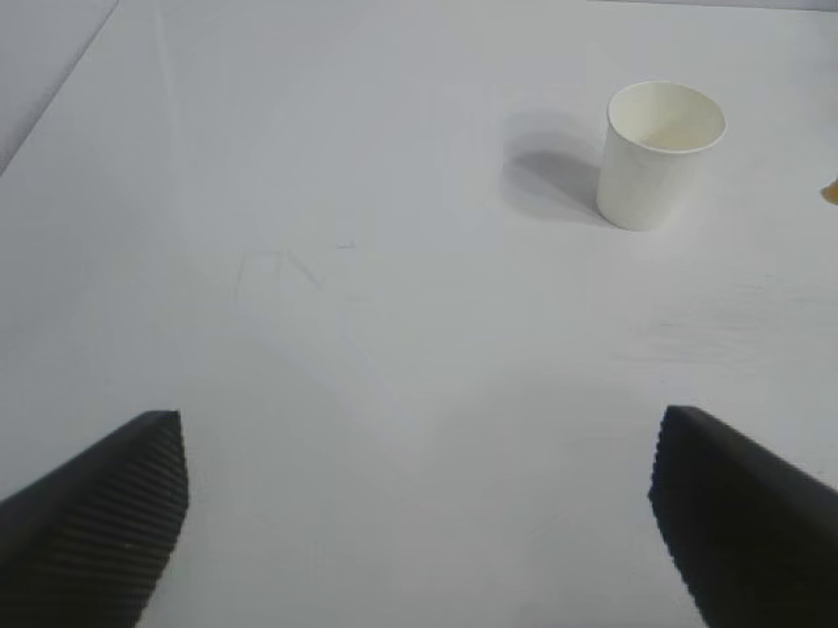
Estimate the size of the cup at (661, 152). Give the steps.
Physical size ≈ 9.9 cm
Edges: (652, 228), (670, 83)
Apparent size = sqrt((670 - 652)^2 + (228 - 83)^2) = 146 px
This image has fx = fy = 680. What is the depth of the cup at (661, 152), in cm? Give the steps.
Depth = focal length * physical size / apparent size = 680 * 9.9 / 146 = 46.1 cm
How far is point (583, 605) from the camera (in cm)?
33.8
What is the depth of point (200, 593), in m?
0.34
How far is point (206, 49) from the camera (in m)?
0.63
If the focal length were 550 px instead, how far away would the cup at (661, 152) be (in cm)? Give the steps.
Depth = focal length * physical size / apparent size = 550 * 9.9 / 146 = 37.3 cm
